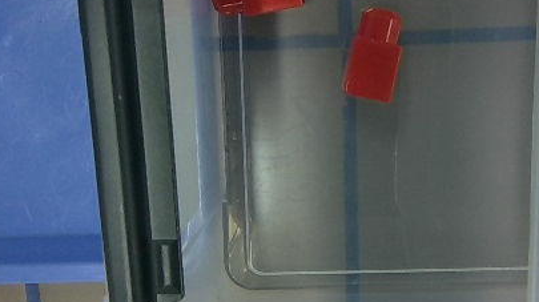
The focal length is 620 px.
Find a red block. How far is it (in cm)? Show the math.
Position in the image: (374, 57)
Edge pixels: (366, 97), (384, 10)
Size in the image = sqrt((384 - 366)^2 + (97 - 10)^2) = 89 px
Actual size: about 5.6 cm
Depth = focal length * actual size / size in the image = 620 * 5.6 / 89 = 39.0 cm
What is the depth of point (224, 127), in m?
0.432
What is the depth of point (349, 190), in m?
0.444
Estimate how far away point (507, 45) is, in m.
0.425
